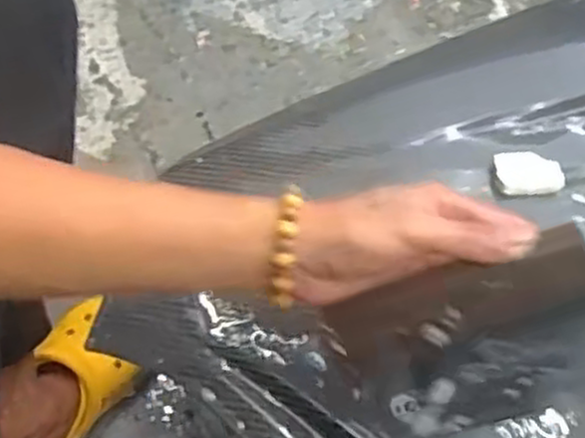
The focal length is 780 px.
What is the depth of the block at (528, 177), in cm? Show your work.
Endpoints: (492, 178), (564, 174)
Actual size ~ 5.6 cm
Size in pixels = sqrt((564 - 492)**2 + (178 - 174)**2) = 72 px
Depth = focal length * actual size / size in pixels = 780 * 5.6 / 72 = 60.7 cm
